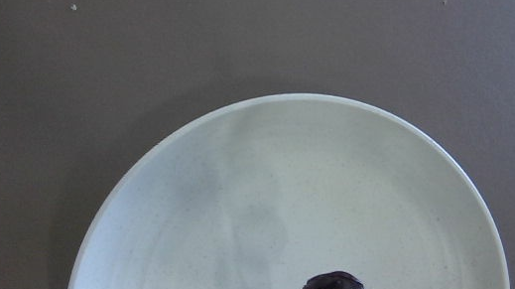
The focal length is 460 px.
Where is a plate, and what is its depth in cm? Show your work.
Position in the image: (274, 192)
Endpoints: (86, 234), (497, 234)
Size in pixels = 497 - 86 = 411 px
Real size ~ 18.3 cm
Distance from the camera = focal length * real size / size in pixels = 460 * 18.3 / 411 = 20.5 cm
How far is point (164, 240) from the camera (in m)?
0.212
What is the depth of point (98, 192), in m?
0.214
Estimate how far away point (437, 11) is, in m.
0.245
